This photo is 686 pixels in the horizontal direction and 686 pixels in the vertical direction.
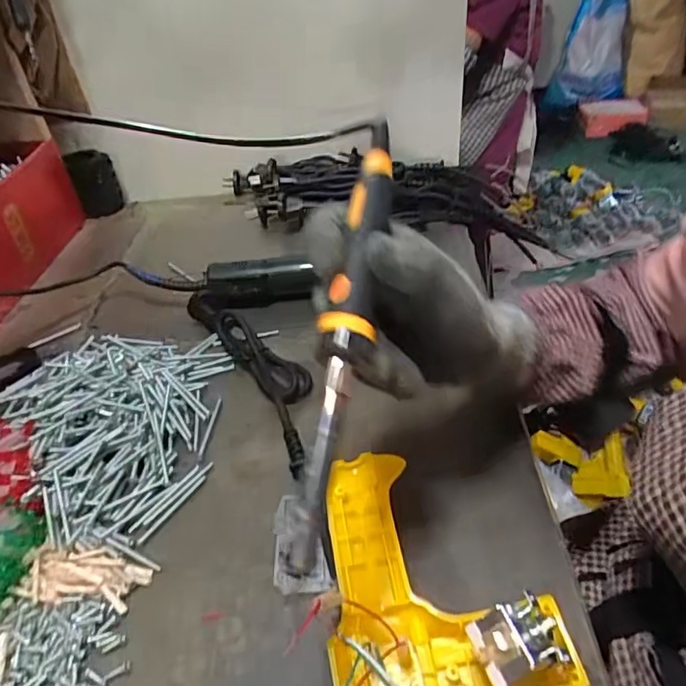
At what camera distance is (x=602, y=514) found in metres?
0.55

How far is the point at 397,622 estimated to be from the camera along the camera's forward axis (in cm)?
29.1

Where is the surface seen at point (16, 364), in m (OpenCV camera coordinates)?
(-0.305, 0.020, 0.505)

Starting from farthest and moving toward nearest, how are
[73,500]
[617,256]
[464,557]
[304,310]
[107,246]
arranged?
[617,256] > [107,246] > [304,310] > [73,500] > [464,557]

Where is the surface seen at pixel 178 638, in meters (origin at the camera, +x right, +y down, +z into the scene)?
(-0.095, 0.170, 0.312)

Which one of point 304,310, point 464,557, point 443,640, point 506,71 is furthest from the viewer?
point 506,71

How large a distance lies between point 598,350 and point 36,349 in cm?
49.4

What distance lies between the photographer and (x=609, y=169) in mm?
2339

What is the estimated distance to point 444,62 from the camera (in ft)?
2.11

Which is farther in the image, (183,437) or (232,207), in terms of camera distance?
(232,207)

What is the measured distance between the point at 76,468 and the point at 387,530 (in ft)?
0.75

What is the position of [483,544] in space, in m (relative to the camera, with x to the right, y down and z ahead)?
(0.088, 0.125, 0.337)

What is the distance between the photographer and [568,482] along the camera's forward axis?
114.7 centimetres

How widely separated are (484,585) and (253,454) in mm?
187

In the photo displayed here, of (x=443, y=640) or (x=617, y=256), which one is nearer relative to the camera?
(x=443, y=640)

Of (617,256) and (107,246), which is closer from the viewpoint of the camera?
(107,246)

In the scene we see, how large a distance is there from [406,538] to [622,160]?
2.49m

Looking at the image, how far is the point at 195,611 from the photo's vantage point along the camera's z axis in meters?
0.32

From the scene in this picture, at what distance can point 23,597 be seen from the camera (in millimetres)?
321

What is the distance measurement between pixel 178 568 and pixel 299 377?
0.557 feet

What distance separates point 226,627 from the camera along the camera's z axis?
31.5cm

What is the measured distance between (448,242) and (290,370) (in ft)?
0.94

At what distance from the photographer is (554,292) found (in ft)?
1.17
